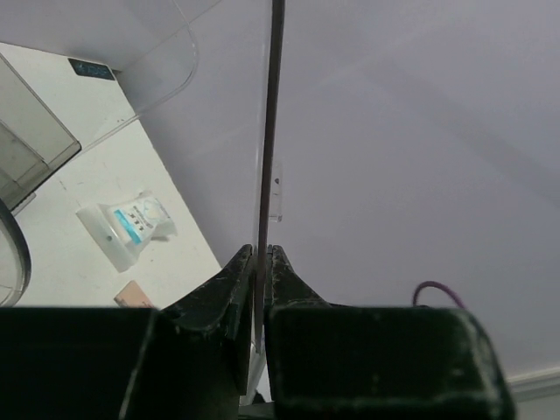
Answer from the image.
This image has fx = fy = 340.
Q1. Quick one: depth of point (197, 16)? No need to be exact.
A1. 72 centimeters

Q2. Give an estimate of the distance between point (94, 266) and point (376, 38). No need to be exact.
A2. 64 centimeters

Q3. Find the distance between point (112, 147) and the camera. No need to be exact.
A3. 64 centimeters

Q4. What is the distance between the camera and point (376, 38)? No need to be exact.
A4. 66 centimeters

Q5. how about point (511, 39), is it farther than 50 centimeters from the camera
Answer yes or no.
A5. Yes

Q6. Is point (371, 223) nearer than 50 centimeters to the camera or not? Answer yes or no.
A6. No

